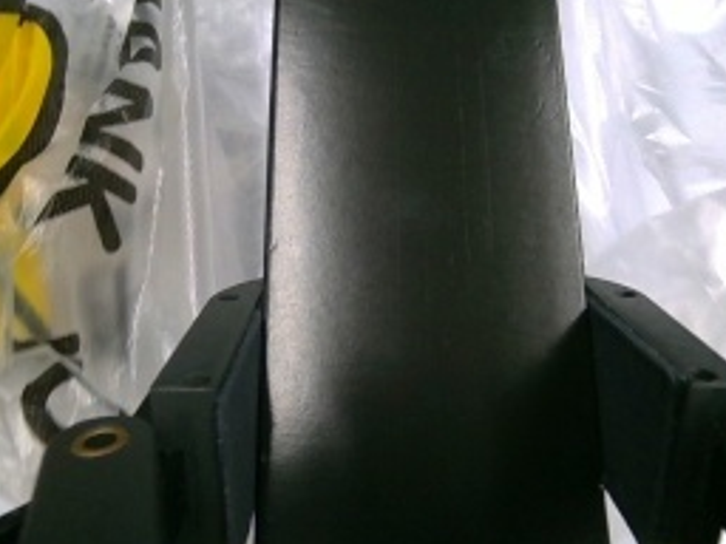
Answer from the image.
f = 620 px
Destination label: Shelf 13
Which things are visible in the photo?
A black object, gripper jaws and printed clear plastic.
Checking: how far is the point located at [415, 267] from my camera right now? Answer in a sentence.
Measured from the camera, the point located at [415, 267] is 91 mm away.
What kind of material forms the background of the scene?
Clear, crinkled plastic.
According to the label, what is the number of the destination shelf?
The destination shelf is number 13.
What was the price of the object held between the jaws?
The photo cannot show that.
